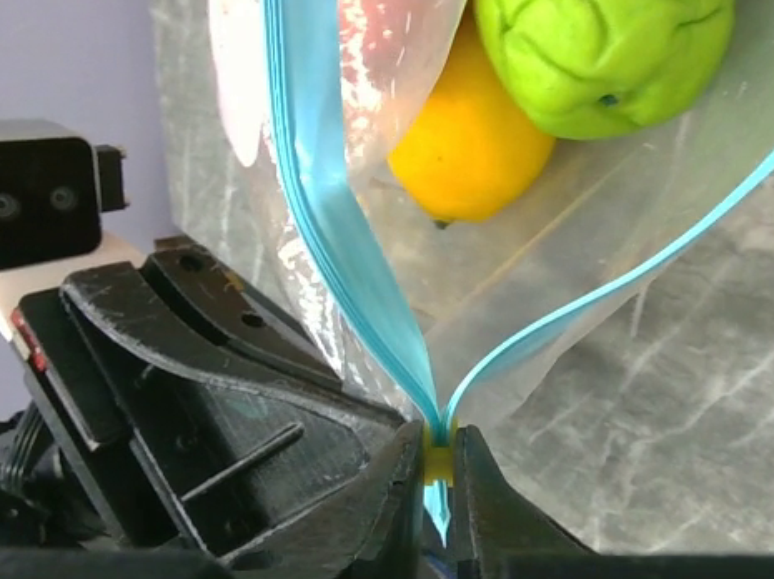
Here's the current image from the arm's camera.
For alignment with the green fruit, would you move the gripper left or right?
right

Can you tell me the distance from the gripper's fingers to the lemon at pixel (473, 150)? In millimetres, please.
113 millimeters

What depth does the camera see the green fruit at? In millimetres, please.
157 millimeters

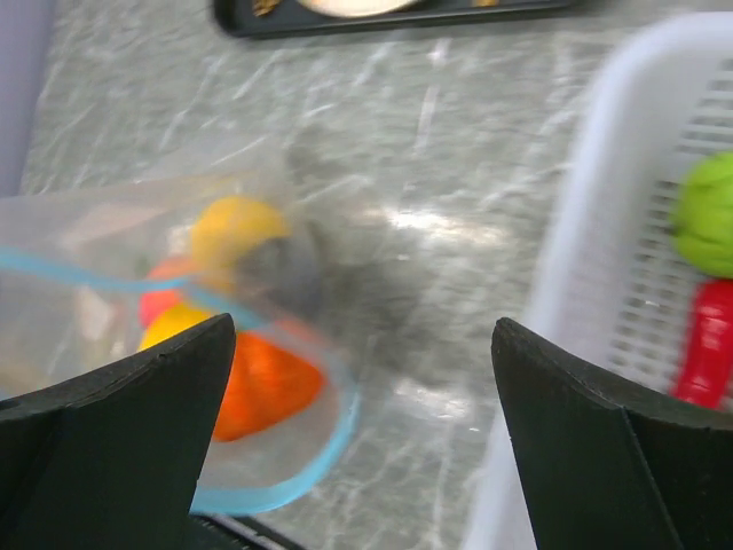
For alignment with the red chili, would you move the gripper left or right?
right

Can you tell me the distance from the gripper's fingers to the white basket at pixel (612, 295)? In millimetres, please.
205 millimeters

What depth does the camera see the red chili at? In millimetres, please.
244 millimeters

